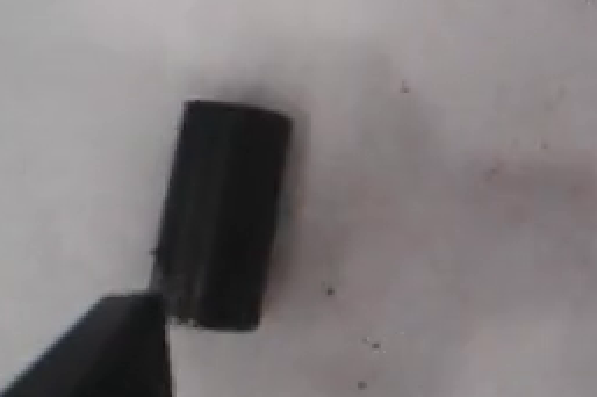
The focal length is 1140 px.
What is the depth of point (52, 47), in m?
0.188
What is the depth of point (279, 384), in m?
0.181
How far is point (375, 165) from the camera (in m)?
0.187
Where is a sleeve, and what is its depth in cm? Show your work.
Pixel: (224, 212)
Opposite edges: (200, 328), (241, 105)
Size in the image = sqrt((241 - 200)^2 + (328 - 105)^2) = 227 px
Real size: about 3.3 cm
Depth = focal length * real size / size in the image = 1140 * 3.3 / 227 = 16.6 cm
